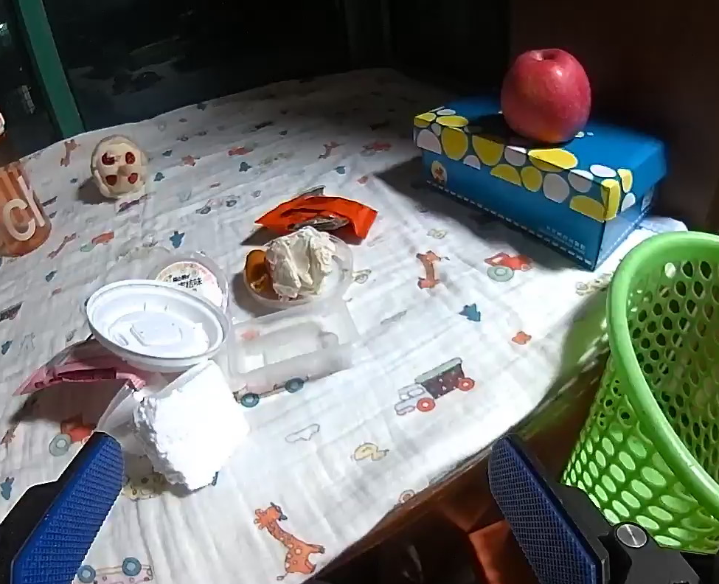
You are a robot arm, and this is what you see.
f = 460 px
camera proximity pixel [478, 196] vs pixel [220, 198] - pixel [478, 196]
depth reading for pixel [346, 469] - 25 centimetres
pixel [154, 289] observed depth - 29 centimetres
